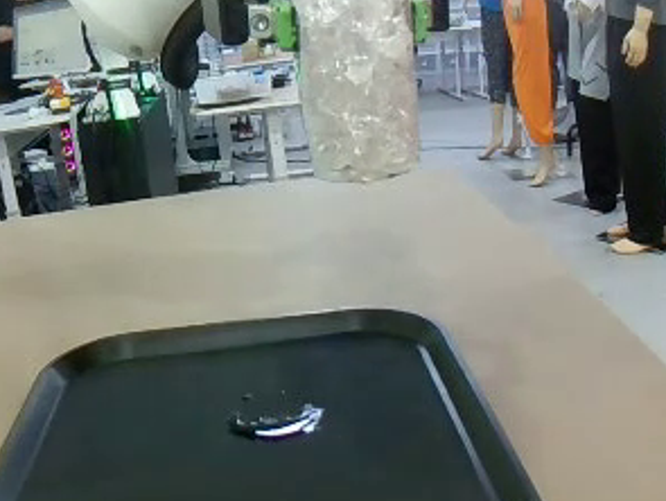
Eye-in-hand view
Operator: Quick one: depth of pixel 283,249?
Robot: about 70.5cm
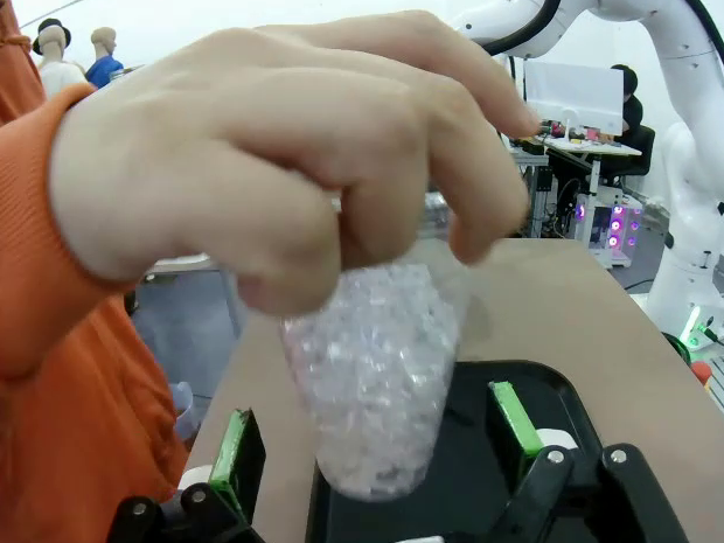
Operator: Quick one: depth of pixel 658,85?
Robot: about 264.7cm
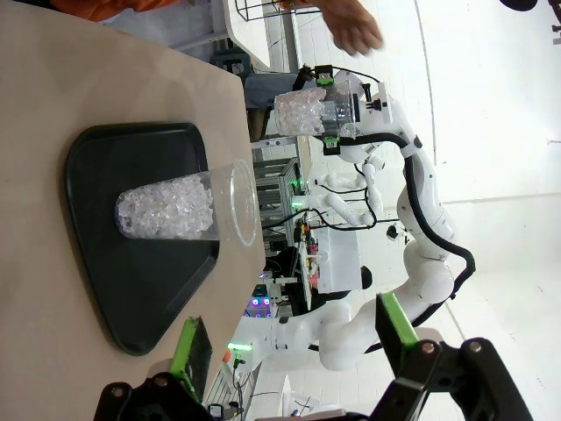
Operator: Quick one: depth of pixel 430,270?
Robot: about 72.3cm
